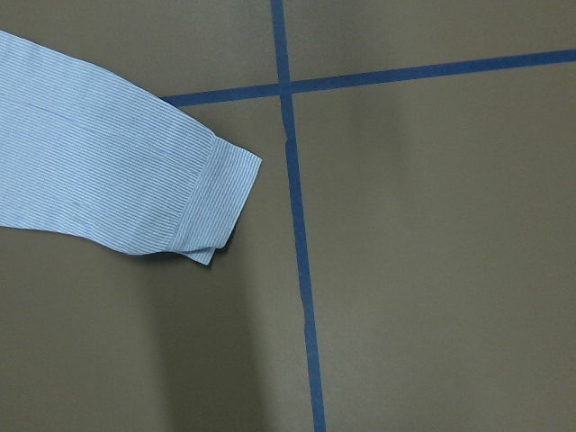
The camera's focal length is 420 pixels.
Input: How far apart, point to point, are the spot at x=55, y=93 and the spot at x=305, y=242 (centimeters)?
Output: Roughly 25.0 centimeters.
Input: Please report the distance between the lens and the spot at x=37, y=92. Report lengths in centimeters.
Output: Roughly 35.7 centimeters.
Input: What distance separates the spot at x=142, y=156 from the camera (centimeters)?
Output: Roughly 35.6 centimeters.
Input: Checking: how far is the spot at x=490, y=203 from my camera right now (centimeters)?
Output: Roughly 34.9 centimeters.
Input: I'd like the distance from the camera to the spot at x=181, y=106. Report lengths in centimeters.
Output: Roughly 35.5 centimeters.
